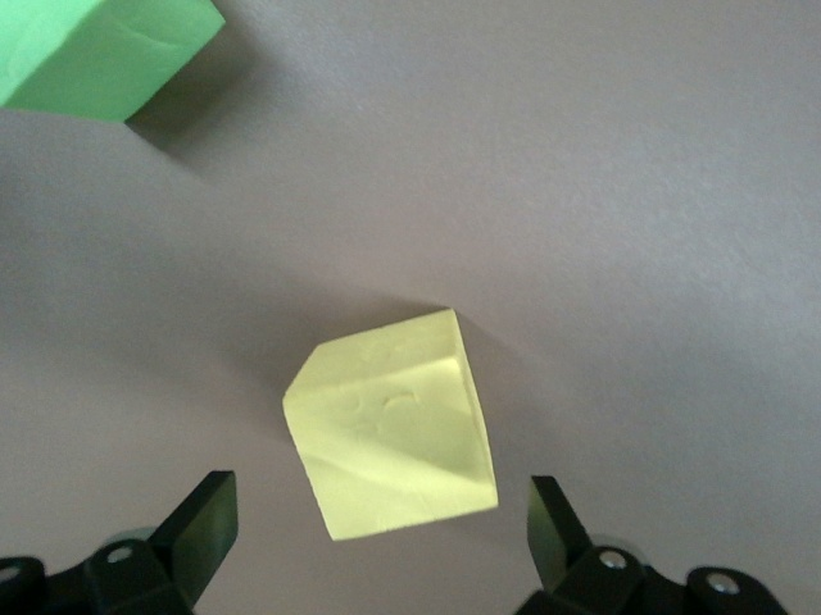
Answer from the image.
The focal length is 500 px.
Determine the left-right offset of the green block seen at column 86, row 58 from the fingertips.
9.0 centimeters left to line up with the green block seen at column 86, row 58.
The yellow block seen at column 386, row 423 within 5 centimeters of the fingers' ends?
yes
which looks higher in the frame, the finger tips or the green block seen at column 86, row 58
The green block seen at column 86, row 58 is higher in the frame.
